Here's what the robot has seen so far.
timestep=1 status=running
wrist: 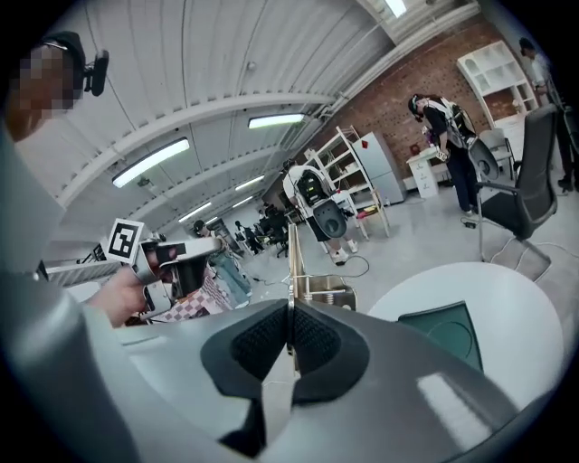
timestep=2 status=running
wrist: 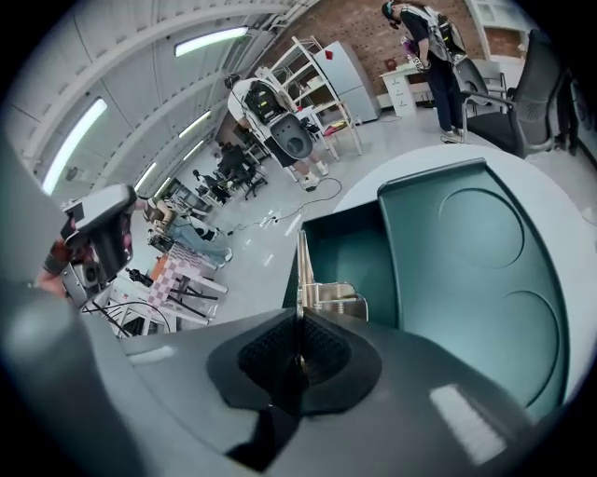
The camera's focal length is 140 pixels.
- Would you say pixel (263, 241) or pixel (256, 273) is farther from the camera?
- Pixel (263, 241)
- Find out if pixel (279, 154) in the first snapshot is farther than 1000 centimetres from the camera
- No
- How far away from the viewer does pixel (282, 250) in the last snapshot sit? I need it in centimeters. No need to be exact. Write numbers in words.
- One hundred thirty-eight centimetres
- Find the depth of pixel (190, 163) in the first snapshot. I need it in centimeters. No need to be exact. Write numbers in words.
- Two hundred twenty-five centimetres
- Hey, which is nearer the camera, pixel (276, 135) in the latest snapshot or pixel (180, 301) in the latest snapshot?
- Pixel (276, 135) in the latest snapshot
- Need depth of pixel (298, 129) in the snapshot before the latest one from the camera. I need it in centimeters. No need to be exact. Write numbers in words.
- Three hundred one centimetres
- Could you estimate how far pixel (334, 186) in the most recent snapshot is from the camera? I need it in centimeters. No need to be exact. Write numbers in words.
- One hundred forty-five centimetres
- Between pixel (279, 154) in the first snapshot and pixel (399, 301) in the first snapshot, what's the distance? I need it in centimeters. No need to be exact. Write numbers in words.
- Four hundred sixty-three centimetres
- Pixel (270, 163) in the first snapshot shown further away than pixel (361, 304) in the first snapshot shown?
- Yes
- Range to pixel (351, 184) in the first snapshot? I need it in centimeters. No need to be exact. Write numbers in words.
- Three hundred forty-nine centimetres
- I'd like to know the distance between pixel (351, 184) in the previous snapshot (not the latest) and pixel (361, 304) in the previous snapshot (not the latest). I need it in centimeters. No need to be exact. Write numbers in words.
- Three hundred thirty-two centimetres
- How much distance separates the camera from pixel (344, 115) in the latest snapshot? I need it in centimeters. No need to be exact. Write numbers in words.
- One hundred nineteen centimetres
